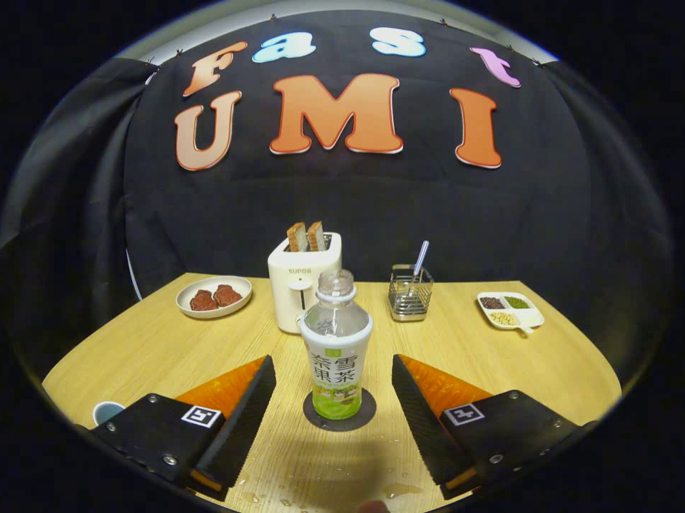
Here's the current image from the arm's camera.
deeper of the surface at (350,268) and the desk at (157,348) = the surface at (350,268)
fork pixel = not in view
